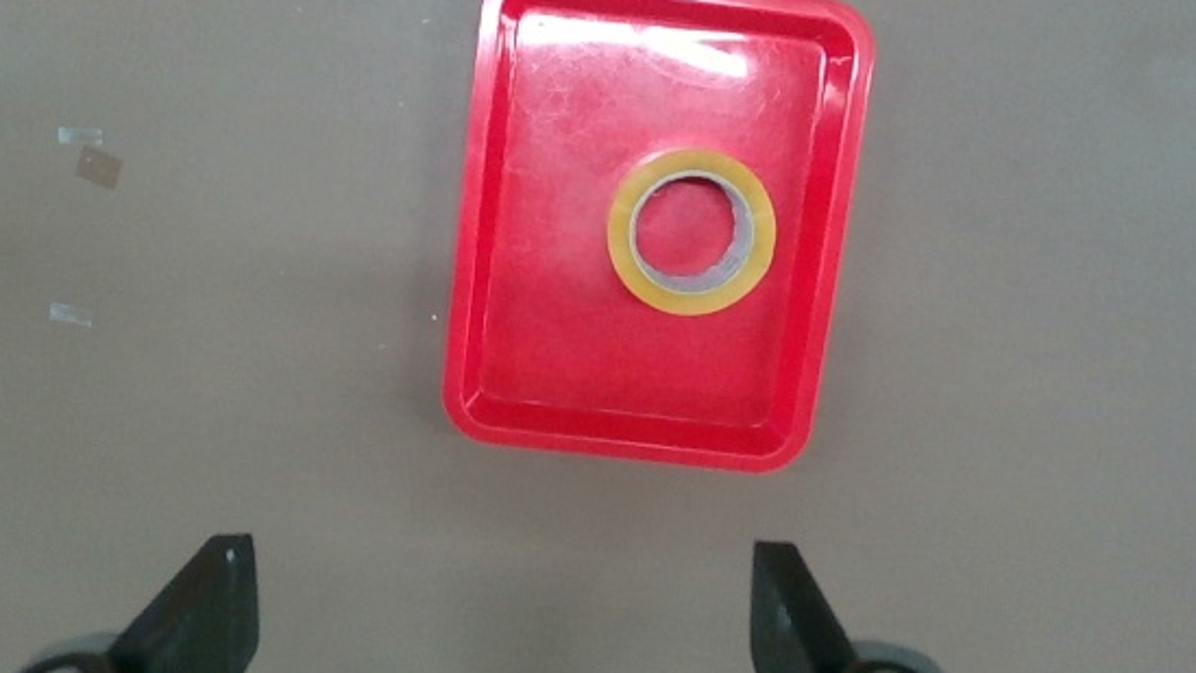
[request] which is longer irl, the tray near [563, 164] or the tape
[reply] The tray
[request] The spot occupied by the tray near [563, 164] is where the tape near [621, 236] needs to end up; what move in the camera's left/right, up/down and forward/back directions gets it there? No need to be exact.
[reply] 4 cm left, then 5 cm up, then 4 cm forward
